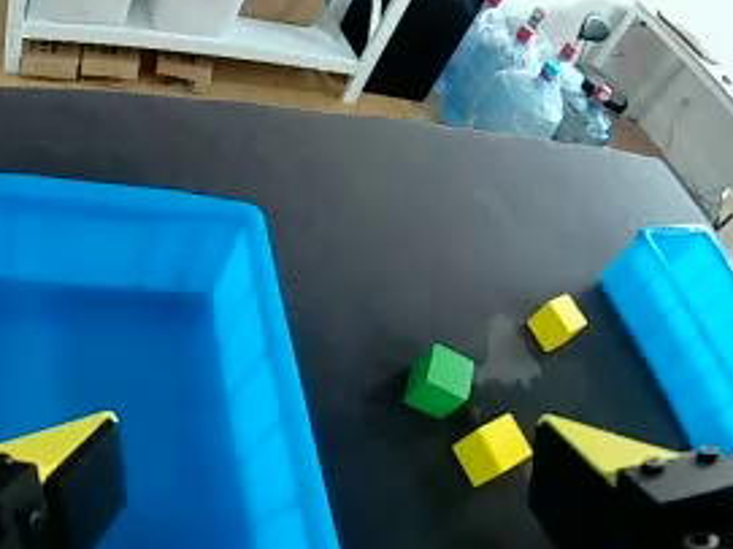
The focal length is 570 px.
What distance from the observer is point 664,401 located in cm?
46.6

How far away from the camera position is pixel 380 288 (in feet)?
1.288

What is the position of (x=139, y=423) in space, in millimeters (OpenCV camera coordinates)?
(-110, 76, 259)

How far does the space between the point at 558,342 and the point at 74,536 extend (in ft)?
1.293

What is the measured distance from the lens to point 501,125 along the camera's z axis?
1749 millimetres

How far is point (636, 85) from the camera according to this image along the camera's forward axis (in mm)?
2976

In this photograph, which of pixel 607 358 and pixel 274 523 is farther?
pixel 607 358

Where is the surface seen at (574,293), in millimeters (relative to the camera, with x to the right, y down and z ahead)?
(191, 20, 498)

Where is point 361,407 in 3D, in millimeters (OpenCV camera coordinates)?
(-3, 78, 327)

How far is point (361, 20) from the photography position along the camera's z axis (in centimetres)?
174.1

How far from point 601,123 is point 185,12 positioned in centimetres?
139.6

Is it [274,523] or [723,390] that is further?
[723,390]

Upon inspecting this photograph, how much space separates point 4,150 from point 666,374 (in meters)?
0.567

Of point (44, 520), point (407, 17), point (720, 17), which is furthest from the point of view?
point (720, 17)

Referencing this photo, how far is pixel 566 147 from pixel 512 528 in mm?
524

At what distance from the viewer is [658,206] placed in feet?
2.412

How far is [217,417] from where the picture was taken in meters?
0.277

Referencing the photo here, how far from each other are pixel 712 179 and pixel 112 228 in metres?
3.253

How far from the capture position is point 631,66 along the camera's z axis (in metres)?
2.914

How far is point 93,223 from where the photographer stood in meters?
0.252

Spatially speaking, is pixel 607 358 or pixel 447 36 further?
pixel 447 36

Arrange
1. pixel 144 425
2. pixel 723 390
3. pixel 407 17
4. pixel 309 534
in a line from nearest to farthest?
pixel 309 534, pixel 144 425, pixel 723 390, pixel 407 17

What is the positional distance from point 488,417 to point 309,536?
7.30 inches
